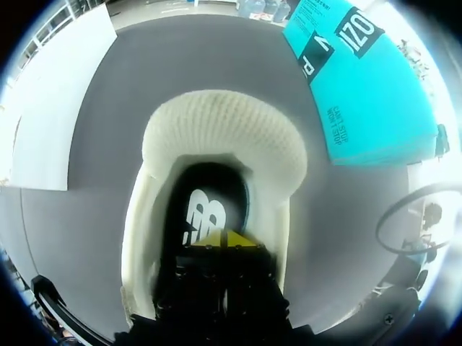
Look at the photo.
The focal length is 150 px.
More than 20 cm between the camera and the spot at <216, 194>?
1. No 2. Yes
1. No
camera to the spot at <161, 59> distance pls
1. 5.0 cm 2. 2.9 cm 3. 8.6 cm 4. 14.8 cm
4. 14.8 cm
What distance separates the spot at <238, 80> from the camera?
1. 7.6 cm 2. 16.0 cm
2. 16.0 cm
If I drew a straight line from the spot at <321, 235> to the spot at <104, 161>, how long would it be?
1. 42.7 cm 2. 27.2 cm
2. 27.2 cm
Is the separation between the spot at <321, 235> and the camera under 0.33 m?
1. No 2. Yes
2. Yes
